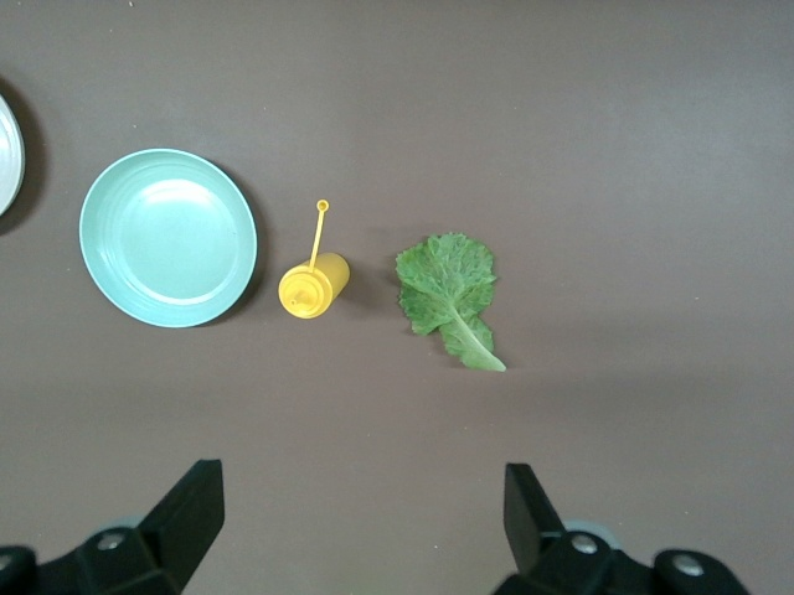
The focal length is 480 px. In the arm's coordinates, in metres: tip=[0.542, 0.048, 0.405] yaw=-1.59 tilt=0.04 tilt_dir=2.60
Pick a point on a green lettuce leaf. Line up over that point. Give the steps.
Green lettuce leaf: at (444, 273)
Going straight down, the gripper lands at: (393, 299)
Error right in the picture: about 0.058 m
Error up in the picture: about 0.033 m
Picture right, in the arm's axes = (cos(yaw), sin(yaw)) = (cos(-1.59), sin(-1.59)) = (-0.019, -1.000)
Picture up, in the arm's axes = (-sin(yaw), cos(yaw)) = (1.000, -0.019)
Move = error right * picture right + error up * picture up = 0.058 * (-0.019, -1.000) + 0.033 * (1.000, -0.019) = (0.032, -0.059) m
Goal = tip + move = (0.542, 0.048) + (0.032, -0.059) = (0.574, -0.011) m
Length of the move = sqrt(0.032^2 + (-0.059)^2) = 0.067 m
Lined up already (within 0.02 m)? 0.067 >= 0.02, so no
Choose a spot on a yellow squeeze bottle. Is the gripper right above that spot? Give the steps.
Yellow squeeze bottle: at (313, 284)
Going straight down, the gripper lands at: (393, 299)
Error right in the picture: about -0.065 m
Error up in the picture: about 0.037 m
Picture right, in the arm's axes = (cos(yaw), sin(yaw)) = (cos(-1.59), sin(-1.59)) = (-0.019, -1.000)
Picture up, in the arm's axes = (-sin(yaw), cos(yaw)) = (1.000, -0.019)
Move = error right * picture right + error up * picture up = -0.065 * (-0.019, -1.000) + 0.037 * (1.000, -0.019) = (0.038, 0.064) m
Goal = tip + move = (0.542, 0.048) + (0.038, 0.064) = (0.580, 0.112) m
Length of the move = sqrt(0.038^2 + 0.064^2) = 0.074 m
Lined up (within 0.02 m)? 0.074 >= 0.02, so no
